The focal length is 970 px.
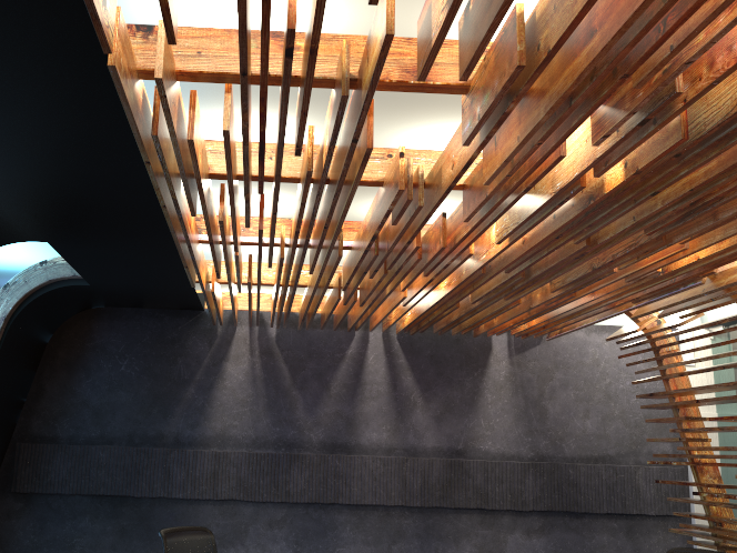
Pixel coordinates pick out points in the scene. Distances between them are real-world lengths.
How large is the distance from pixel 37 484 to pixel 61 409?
2.35ft

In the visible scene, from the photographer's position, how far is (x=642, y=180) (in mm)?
4178

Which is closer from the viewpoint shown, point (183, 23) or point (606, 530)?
point (183, 23)

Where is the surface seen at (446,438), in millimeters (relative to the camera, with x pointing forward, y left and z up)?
(9693, -746, -1547)

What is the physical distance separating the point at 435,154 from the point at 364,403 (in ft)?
16.6

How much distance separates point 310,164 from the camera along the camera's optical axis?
13.4ft

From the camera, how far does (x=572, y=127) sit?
350 cm

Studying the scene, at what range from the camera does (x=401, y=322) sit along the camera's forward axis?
9.42 m

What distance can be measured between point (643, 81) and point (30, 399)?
7661mm

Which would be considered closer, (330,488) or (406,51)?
(406,51)

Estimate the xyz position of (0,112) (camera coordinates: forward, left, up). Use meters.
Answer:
(3.76, 1.47, 0.65)

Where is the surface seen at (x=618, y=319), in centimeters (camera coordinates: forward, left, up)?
(1231, -305, -50)

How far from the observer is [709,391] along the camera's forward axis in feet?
24.7

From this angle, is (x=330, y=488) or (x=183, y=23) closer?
(x=183, y=23)

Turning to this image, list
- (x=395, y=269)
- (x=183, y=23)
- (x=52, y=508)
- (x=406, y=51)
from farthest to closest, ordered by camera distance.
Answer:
1. (x=52, y=508)
2. (x=395, y=269)
3. (x=183, y=23)
4. (x=406, y=51)

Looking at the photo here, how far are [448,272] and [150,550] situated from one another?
4.56 meters

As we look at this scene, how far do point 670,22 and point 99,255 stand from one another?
16.1 feet

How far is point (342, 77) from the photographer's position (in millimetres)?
3241

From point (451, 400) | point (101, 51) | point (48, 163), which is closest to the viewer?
point (101, 51)

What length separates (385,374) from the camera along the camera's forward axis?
9.73 meters

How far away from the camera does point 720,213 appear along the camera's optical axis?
4.80m

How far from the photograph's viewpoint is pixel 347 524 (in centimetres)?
944

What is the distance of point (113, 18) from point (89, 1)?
35 centimetres
